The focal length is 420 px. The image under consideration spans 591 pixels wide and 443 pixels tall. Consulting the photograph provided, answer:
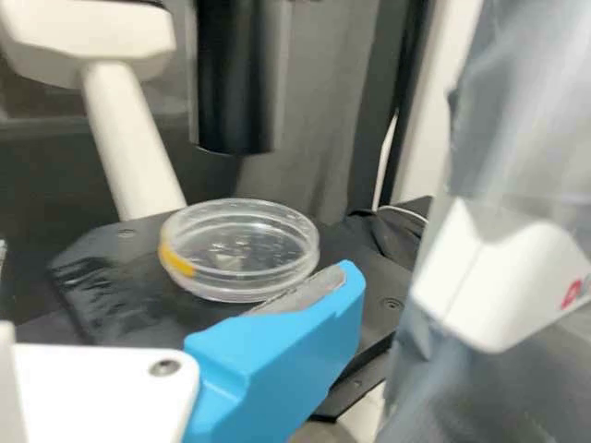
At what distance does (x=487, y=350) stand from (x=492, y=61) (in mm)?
52

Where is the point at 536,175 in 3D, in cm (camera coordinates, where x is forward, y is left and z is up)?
(6.6, -3.8, 0.7)

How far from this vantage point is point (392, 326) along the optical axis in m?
0.21

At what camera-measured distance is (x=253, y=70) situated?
182 mm

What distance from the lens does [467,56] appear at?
0.09 metres

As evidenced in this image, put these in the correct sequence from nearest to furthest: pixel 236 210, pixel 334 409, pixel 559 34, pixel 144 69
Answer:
pixel 559 34 → pixel 334 409 → pixel 236 210 → pixel 144 69

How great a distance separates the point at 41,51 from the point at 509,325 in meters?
0.34

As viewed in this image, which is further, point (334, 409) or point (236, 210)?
point (236, 210)

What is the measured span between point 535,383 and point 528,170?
4.7 cm

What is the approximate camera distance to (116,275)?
214 mm

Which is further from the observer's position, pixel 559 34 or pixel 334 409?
pixel 334 409

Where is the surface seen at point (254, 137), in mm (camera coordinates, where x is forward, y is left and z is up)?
(194, 19, 39)

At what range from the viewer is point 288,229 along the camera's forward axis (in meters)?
0.26

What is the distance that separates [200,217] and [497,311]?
0.20 metres

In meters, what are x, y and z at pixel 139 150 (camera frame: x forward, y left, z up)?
(0.311, 0.116, 0.052)

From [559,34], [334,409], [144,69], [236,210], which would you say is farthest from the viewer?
[144,69]

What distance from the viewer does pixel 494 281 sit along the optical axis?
2.71 inches

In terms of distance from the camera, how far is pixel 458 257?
7.4 cm

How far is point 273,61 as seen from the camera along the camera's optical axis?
185mm

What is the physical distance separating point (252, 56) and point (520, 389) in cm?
15.5

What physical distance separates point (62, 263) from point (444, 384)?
19.8cm

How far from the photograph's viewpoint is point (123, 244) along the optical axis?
23.8 cm

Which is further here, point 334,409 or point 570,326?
point 334,409
